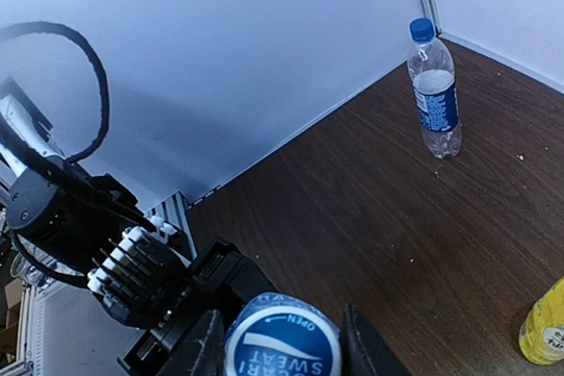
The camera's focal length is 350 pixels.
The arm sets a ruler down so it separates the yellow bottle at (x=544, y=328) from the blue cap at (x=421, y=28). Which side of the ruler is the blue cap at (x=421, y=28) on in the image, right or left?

left

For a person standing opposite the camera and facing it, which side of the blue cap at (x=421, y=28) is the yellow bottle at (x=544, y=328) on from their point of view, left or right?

left

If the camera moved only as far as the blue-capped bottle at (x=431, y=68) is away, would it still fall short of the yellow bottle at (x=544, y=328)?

no

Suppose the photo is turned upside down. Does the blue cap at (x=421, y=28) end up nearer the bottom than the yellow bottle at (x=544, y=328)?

yes

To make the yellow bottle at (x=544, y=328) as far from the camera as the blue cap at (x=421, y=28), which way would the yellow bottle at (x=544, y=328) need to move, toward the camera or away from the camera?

away from the camera

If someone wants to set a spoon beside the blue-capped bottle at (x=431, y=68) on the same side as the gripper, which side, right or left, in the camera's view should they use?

left

